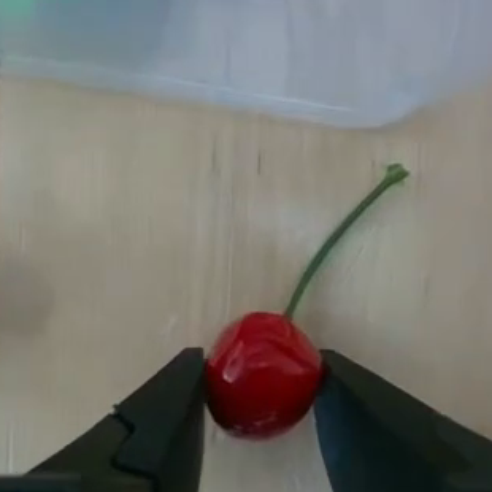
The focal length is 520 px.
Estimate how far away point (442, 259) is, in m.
0.112
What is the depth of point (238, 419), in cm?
8.9
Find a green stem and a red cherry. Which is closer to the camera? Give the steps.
Green stem: at (395, 173), depth ≈ 11.2 cm
Red cherry: at (262, 378), depth ≈ 8.6 cm
Depths: 8.6 < 11.2
Closer to the camera: red cherry
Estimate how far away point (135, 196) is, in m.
0.112
